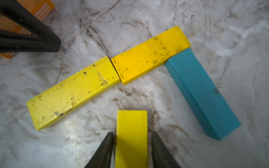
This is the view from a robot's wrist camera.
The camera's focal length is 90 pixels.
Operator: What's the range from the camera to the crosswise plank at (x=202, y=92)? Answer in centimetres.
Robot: 9.7 centimetres from the camera.
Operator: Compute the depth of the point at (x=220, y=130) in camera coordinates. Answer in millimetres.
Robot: Somewhere near 90 millimetres.
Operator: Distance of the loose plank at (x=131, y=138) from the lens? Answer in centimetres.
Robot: I'd estimate 8.7 centimetres.
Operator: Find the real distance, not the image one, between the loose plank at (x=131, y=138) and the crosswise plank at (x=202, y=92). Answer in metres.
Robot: I'd say 0.083 metres.
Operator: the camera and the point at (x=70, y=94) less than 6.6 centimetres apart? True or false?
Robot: false
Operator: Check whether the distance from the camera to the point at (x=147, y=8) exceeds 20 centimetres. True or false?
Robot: false
